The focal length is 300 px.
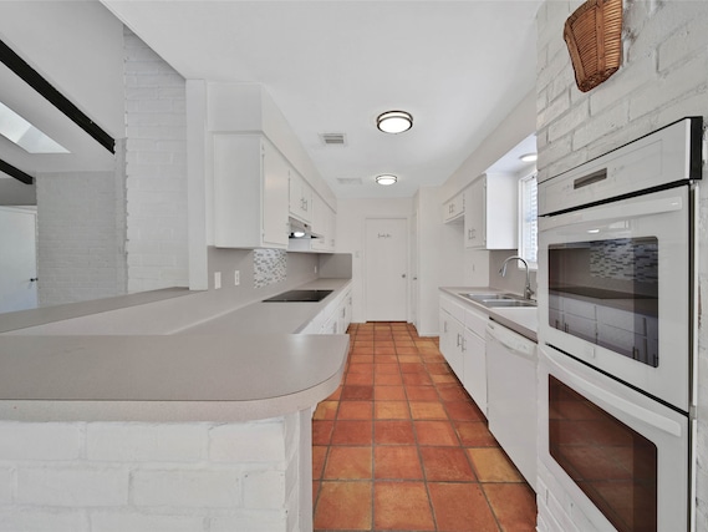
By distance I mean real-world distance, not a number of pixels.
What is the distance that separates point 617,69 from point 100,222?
4450 mm

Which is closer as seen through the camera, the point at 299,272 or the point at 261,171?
the point at 261,171

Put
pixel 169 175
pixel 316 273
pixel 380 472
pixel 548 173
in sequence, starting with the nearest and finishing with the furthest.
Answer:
pixel 548 173 < pixel 380 472 < pixel 169 175 < pixel 316 273

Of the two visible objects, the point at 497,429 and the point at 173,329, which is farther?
the point at 497,429

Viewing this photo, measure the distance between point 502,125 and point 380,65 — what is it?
123 centimetres

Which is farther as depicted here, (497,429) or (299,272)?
(299,272)

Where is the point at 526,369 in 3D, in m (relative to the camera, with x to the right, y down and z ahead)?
(0.88, 0.52, 1.46)

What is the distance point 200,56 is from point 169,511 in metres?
2.01

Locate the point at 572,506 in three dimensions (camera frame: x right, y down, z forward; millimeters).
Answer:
(803, 878, 1049)

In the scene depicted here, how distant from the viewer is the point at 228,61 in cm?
171

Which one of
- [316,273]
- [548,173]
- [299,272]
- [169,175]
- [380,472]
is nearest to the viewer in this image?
[548,173]

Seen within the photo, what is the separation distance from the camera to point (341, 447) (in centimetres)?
192

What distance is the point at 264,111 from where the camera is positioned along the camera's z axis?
1.92m

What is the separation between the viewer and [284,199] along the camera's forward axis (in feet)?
7.88

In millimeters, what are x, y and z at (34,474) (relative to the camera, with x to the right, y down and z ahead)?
(-659, 430, 645)

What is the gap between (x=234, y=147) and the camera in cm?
195

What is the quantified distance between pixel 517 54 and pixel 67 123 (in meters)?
3.99

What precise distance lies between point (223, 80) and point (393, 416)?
2586 mm

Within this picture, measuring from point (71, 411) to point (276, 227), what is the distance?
5.76 ft

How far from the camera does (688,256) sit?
2.13 feet

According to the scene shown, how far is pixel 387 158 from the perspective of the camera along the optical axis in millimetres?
3312

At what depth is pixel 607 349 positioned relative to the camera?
2.87 ft

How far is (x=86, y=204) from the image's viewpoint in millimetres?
3451
